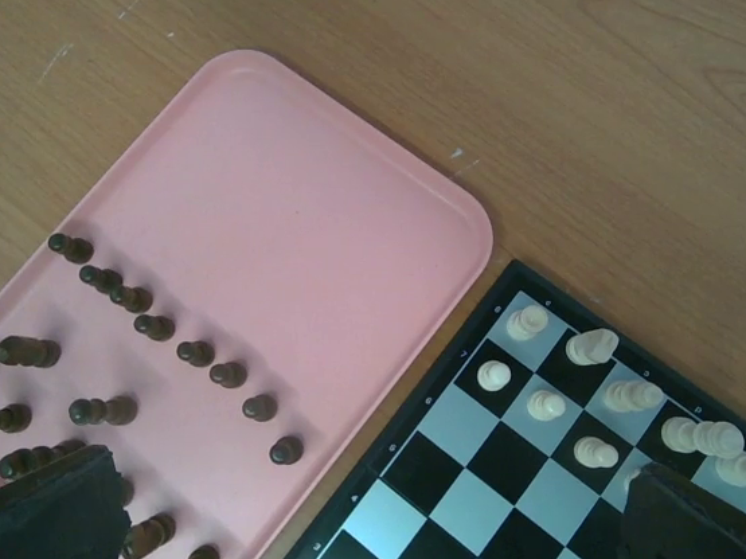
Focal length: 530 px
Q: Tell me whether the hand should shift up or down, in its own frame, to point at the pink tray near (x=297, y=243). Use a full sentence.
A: In the tool frame, pointing straight at the pink tray near (x=297, y=243) requires the gripper to move down.
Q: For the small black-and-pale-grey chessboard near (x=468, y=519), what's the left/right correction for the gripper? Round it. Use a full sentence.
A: The left/right displacement of the small black-and-pale-grey chessboard relative to the tool tip is 5 centimeters to the right.
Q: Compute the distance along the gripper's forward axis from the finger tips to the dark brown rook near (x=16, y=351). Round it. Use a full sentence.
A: The remaining forward travel before the fingers are even with the dark brown rook near (x=16, y=351) is 17 centimeters.
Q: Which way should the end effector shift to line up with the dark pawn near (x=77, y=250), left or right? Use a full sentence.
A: Relative to the end effector, the dark pawn near (x=77, y=250) falls on the left.
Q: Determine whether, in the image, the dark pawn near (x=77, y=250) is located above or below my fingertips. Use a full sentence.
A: The dark pawn near (x=77, y=250) appears above the fingertips in the image.
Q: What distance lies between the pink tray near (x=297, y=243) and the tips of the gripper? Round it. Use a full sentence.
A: Distance from the claw tips to the pink tray is estimated at 24 centimeters.
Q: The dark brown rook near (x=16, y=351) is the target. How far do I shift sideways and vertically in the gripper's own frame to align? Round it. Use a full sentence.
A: To line the gripper up with the dark brown rook near (x=16, y=351) in its own frame, it should move 20 centimeters to the left and 8 centimeters down.
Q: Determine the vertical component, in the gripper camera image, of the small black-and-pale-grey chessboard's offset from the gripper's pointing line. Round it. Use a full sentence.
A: Measured in the wrist cam image, the small black-and-pale-grey chessboard's vertical distance from the end effector's aim line is 15 centimeters down.
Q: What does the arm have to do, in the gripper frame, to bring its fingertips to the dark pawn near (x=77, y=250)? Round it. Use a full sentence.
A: In the end effector's own frame, reaching the dark pawn near (x=77, y=250) takes a move of 18 centimeters to the left, 4 centimeters down and 22 centimeters forward.
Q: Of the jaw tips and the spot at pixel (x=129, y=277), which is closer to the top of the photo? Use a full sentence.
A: The spot at pixel (x=129, y=277) is closer to the top edge than the jaw tips.
